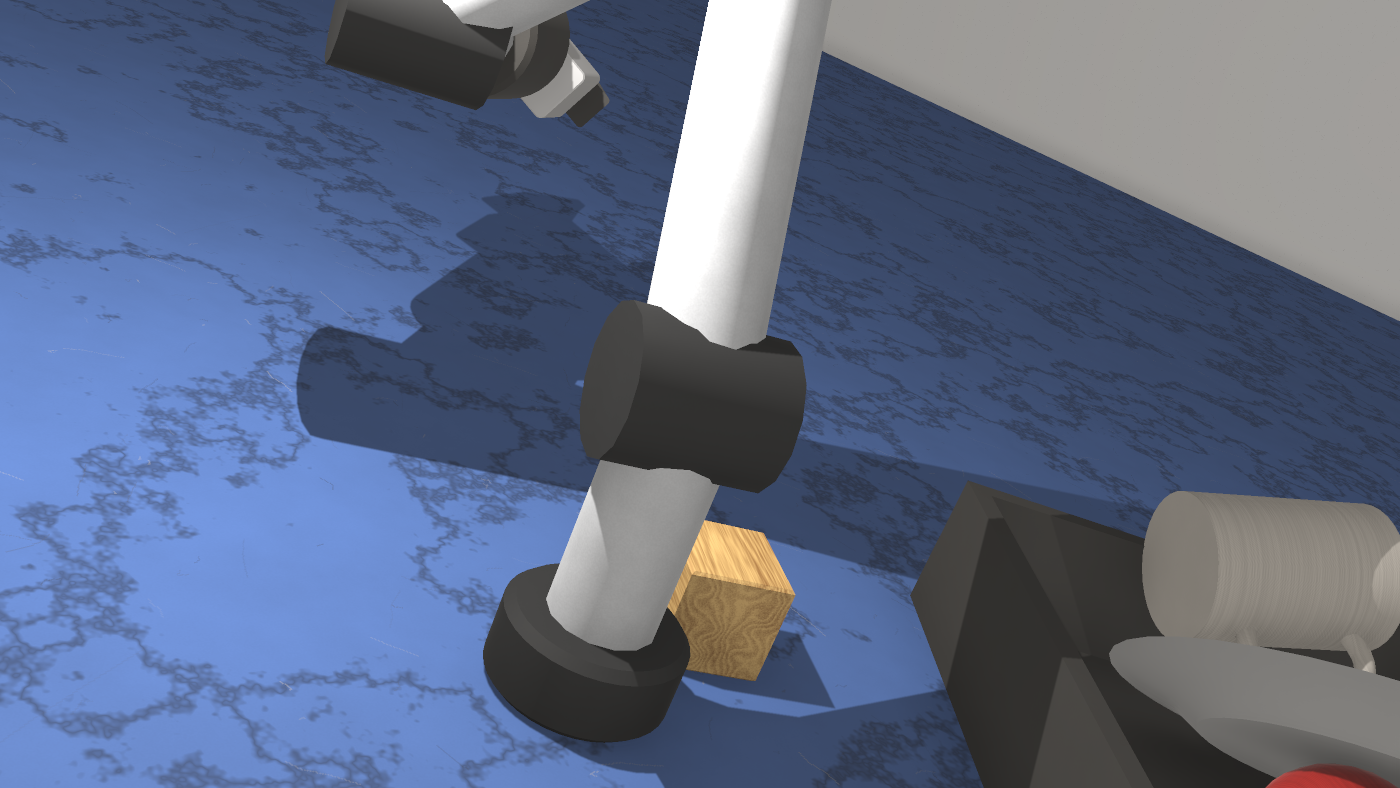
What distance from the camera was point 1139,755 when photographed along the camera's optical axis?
68.4 centimetres

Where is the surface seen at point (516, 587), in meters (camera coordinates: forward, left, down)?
(0.548, 0.073, 0.077)

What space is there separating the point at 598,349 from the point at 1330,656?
498 millimetres

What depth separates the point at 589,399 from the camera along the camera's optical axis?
20.56 inches

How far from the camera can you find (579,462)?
29.69 inches

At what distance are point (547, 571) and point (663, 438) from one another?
0.110 m

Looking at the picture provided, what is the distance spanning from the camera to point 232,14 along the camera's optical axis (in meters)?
1.381

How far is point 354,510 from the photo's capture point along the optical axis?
623mm

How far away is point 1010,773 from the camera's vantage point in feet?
1.941

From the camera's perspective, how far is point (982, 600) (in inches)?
26.38

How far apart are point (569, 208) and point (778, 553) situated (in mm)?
543

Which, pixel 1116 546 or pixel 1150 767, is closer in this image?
pixel 1150 767

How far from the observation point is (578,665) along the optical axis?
0.519 meters

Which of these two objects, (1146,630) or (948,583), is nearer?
(948,583)

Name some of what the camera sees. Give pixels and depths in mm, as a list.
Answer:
- mug (1273,572): 672 mm

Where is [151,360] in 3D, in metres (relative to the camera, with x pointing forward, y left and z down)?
(0.679, 0.271, -0.017)

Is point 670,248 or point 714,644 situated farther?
point 714,644

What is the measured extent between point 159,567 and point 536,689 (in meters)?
0.154
